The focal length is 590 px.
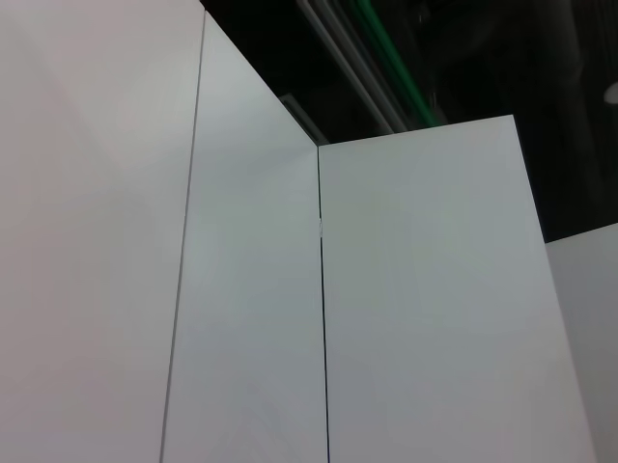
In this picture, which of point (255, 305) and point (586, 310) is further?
point (586, 310)

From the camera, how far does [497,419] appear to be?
0.970 metres

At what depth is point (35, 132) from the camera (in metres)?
0.524

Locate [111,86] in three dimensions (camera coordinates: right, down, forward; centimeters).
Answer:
(-20.9, -16.2, 64.8)

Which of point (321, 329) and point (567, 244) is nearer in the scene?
point (321, 329)

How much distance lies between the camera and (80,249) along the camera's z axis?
0.550 meters

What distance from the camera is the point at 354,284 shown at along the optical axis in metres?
1.165

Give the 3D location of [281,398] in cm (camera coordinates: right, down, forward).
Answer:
(-3.2, 25.3, 90.5)

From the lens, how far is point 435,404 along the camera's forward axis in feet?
3.306

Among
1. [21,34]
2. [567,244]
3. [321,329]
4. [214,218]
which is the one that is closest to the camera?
[21,34]

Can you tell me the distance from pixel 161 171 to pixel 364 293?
0.561 metres

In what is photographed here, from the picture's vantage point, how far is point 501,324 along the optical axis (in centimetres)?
105.6

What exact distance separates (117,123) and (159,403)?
30.5 centimetres

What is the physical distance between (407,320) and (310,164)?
40.3cm

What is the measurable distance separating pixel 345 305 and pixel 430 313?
16.2cm

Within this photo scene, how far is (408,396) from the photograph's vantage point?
1.025m

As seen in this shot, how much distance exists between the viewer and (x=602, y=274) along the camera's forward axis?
1558mm

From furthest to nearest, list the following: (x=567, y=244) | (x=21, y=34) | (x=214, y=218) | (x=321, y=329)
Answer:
(x=567, y=244), (x=321, y=329), (x=214, y=218), (x=21, y=34)

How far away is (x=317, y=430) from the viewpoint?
1.009 m

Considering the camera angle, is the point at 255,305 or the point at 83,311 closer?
the point at 83,311

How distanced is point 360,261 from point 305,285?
15.3 centimetres

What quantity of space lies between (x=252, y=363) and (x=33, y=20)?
512mm

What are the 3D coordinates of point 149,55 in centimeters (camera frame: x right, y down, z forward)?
(-19.1, -22.3, 73.8)
